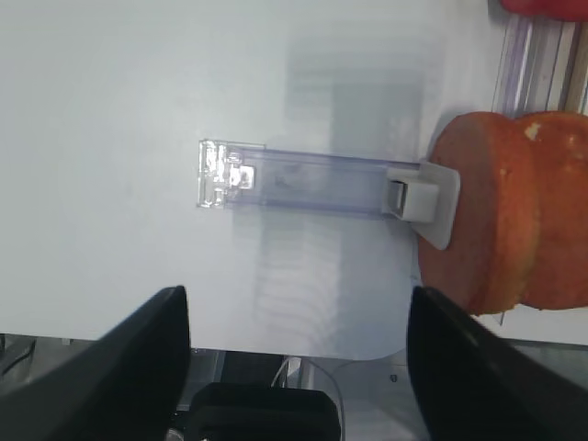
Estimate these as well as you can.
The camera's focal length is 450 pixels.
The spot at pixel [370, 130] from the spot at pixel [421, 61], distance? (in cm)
approx. 4.6 cm
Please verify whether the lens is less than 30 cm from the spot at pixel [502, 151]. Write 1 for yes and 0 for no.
1
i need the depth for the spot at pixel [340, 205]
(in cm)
approx. 26.6 cm
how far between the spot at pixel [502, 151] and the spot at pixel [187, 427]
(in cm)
approx. 24.0 cm
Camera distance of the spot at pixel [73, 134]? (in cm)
approx. 25.2 cm
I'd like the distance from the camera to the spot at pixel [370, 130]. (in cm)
approx. 25.8 cm
